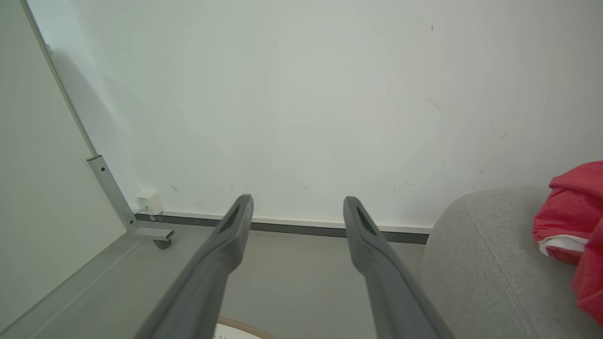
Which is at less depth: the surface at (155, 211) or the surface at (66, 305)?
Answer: the surface at (66, 305)
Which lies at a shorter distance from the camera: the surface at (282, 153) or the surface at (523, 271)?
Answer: the surface at (523, 271)
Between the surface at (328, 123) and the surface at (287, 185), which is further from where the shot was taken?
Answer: the surface at (287, 185)
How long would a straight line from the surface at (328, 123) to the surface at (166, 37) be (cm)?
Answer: 51.0 cm
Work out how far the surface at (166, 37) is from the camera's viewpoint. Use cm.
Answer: 62.7 cm
